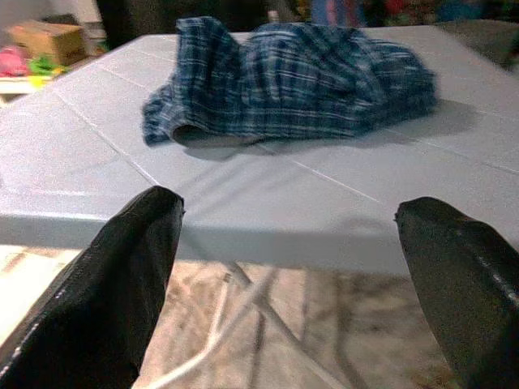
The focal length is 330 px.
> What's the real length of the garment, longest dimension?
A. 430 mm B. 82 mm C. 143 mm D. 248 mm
D
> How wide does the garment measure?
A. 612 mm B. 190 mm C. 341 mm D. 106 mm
D
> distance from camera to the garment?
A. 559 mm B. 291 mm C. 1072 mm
B
